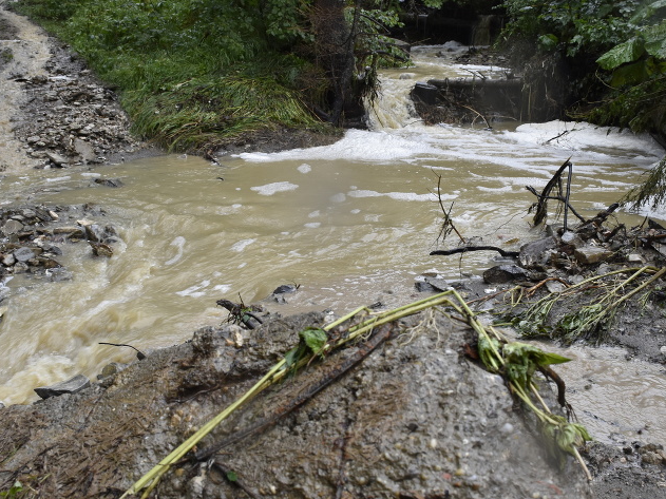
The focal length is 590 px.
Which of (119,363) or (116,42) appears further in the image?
(116,42)

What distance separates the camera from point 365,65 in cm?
1033

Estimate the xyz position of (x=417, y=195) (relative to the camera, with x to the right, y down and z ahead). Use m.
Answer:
(0.98, -0.62, 6.87)

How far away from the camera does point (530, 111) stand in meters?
11.4

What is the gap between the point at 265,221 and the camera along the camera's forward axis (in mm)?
6235

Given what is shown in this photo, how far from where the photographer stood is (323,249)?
5383 mm

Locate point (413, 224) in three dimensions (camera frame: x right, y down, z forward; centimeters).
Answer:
(80, -25, 590)

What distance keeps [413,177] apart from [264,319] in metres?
4.68

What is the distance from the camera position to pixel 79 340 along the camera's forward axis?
13.4 feet

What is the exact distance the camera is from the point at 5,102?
987 cm

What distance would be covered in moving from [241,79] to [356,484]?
9717 millimetres

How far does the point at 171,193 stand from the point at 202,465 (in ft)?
19.2

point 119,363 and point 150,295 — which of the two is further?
point 150,295

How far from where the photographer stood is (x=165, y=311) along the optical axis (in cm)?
432

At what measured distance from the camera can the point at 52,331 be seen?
417cm

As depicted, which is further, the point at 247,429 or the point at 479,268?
the point at 479,268

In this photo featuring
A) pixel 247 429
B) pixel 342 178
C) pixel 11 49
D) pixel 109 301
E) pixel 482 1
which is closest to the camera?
pixel 247 429

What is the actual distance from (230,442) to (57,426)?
0.92 m

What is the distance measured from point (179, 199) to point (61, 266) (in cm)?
202

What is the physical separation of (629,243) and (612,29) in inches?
260

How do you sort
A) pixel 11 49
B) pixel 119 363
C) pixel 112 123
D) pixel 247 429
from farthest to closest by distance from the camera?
pixel 11 49
pixel 112 123
pixel 119 363
pixel 247 429

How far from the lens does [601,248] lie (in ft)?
14.2

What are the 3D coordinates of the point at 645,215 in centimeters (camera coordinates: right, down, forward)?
(301, -32, 568)
